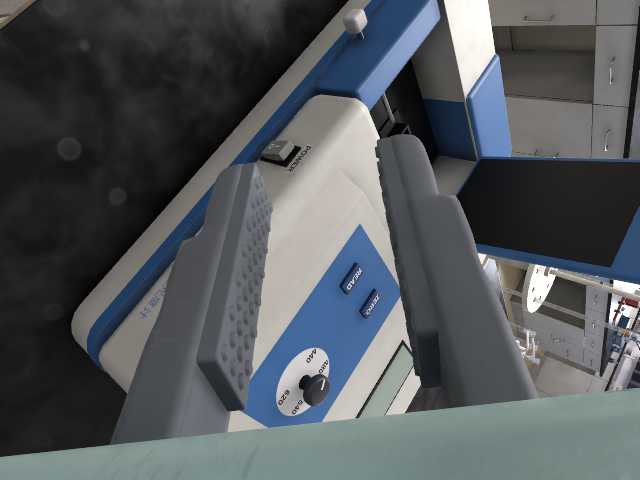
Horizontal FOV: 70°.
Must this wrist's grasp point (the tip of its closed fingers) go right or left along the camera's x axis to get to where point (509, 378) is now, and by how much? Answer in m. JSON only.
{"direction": "right", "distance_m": 0.024}

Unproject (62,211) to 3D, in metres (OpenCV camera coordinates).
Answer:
(-0.220, -0.024, 0.394)

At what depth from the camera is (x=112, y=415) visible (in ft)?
1.603

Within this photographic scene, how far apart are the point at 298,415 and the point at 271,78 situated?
1.184 ft

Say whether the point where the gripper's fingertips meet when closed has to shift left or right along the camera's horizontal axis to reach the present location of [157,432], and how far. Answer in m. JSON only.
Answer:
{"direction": "left", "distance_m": 0.022}

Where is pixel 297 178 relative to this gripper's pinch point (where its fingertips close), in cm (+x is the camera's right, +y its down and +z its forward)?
(-2.0, -2.7, 27.0)

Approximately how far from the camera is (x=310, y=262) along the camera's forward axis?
41.0 centimetres

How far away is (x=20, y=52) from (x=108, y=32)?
0.070m

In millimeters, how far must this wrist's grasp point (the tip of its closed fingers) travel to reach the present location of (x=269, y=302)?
276

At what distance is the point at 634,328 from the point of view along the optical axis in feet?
18.388

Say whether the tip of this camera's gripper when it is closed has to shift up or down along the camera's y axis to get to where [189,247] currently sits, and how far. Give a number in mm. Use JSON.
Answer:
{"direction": "down", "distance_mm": 28}

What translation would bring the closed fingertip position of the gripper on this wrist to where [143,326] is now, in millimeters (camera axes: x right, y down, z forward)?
(-141, 96, 235)

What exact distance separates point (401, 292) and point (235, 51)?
0.453 m

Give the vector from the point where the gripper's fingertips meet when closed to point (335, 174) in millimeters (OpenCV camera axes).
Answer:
(14, -34, 295)

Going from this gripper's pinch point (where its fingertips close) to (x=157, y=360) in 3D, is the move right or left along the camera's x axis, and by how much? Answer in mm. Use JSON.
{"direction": "left", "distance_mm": 26}

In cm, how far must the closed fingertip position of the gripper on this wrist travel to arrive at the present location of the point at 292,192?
26.7

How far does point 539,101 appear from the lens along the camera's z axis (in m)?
2.289

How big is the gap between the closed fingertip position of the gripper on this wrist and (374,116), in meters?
0.455

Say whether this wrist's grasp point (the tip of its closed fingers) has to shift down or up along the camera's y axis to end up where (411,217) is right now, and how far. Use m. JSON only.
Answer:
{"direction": "down", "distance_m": 0.023}

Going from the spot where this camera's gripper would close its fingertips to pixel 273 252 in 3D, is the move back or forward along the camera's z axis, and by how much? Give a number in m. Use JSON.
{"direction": "forward", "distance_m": 0.264}
